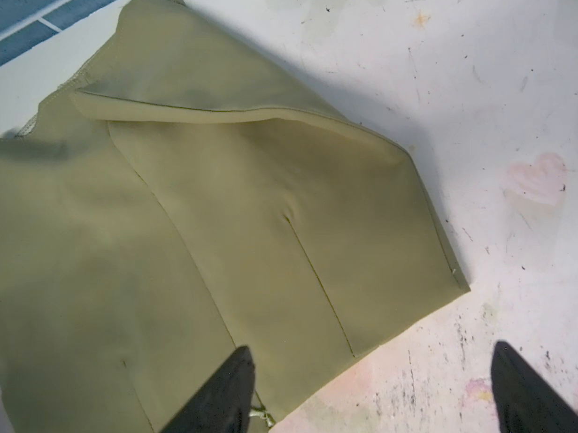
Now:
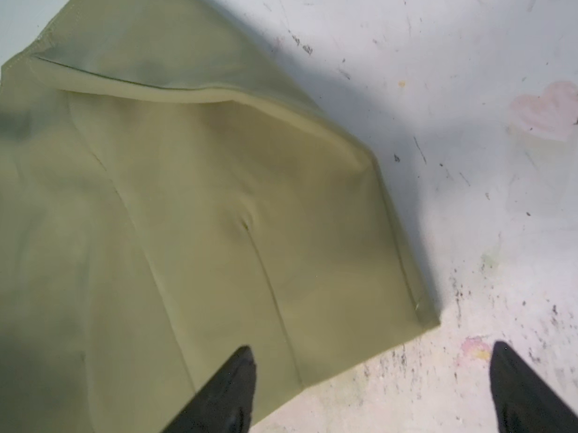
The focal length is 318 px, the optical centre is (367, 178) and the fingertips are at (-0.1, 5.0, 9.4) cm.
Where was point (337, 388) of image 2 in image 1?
[351, 426]
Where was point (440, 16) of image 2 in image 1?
[445, 91]
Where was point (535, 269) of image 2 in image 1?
[530, 317]
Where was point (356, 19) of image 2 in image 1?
[372, 88]
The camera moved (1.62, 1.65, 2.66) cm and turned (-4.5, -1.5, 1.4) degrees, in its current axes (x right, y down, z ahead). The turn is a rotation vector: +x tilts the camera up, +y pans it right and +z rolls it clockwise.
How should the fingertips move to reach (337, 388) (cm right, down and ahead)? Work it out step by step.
Same point in image 1: (351, 426)
Lens distortion: small
Without the rotation = (351, 426) rotated by (4.5, 1.5, -1.4) degrees = (365, 388)
Shift in x = 365 - 337 = 28 px
Pixels from centre = 365 - 367 = -2 px
Depth = (focal length · move right - pixels from centre · move ahead) / shift = (318 · 1.62 - (-2) · 2.66) / 28 = (515.16 - (-5.32)) / 28 = 520.48 / 28 = 18.6 cm
Right of the camera ≈ -1.8 cm
Down from the camera ≈ 11.5 cm
From the fingertips = (right, down, depth) - fingertips = (-1.8, 11.5, 18.6) - (-0.1, 5.0, 9.4) = (-1.7, 6.5, 9.2) cm
Between the fingers? no
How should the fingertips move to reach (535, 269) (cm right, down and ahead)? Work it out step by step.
Same point in image 1: (530, 317)
Lens distortion: small, but non-square pixels can throw off triangulation
Estimated depth ≈ 17.1 cm
Right of the camera ≈ 9.0 cm
Down from the camera ≈ 4.5 cm
From the fingertips = (right, down, depth) - fingertips = (9.0, 4.5, 17.1) - (-0.1, 5.0, 9.4) = (9.1, -0.5, 7.7) cm
Between the fingers? no
